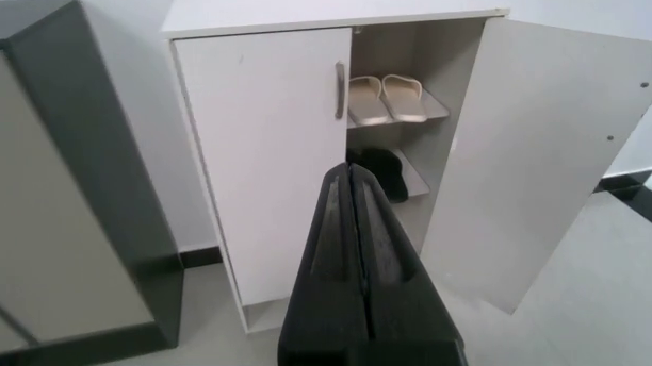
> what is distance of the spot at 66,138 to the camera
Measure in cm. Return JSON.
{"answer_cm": 50}
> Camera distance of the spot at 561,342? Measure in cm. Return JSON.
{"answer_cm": 92}
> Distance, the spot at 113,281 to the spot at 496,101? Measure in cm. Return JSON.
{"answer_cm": 75}
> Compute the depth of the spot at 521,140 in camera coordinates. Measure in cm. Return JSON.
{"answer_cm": 58}
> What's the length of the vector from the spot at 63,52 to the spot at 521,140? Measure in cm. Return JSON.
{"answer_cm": 72}
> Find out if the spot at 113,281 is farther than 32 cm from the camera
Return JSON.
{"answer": true}
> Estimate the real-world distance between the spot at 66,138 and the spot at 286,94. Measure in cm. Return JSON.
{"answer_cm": 32}
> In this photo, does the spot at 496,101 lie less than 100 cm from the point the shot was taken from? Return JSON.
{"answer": true}
